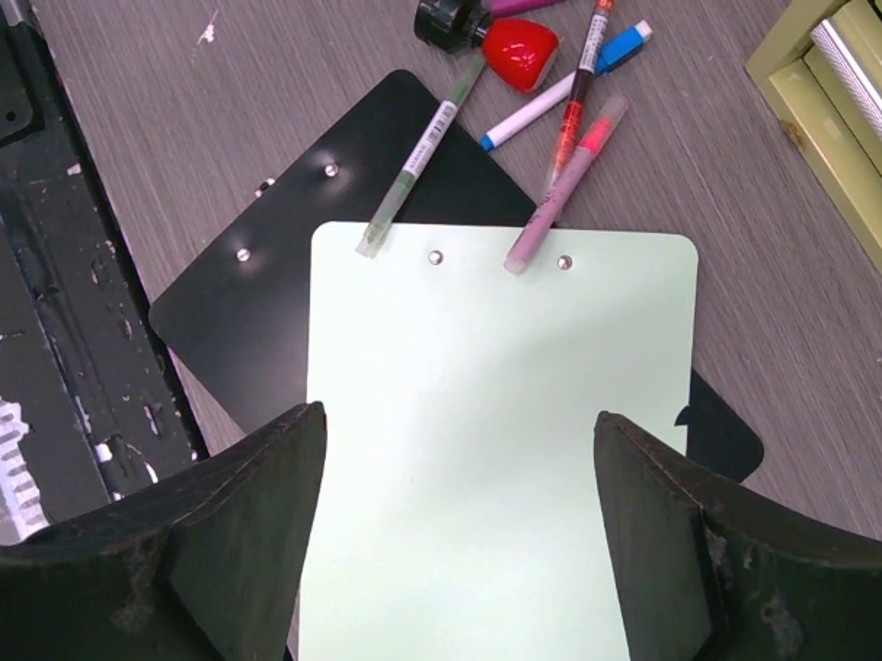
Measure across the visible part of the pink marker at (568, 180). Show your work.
True size ~ 11.9 cm
Endpoints: (509, 271), (622, 98)
Size in pixels = sqrt((622 - 509)**2 + (271 - 98)**2) = 207 px
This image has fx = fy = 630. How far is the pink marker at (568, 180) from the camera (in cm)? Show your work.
Distance = focal length * true size / size in pixels = 630 * 11.9 / 207 = 36.2 cm
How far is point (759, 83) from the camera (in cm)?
35.3
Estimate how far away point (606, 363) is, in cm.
35.6
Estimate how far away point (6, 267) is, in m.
0.394
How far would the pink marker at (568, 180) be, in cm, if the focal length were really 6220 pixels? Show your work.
Distance = focal length * true size / size in pixels = 6220 * 11.9 / 207 = 357.6 cm
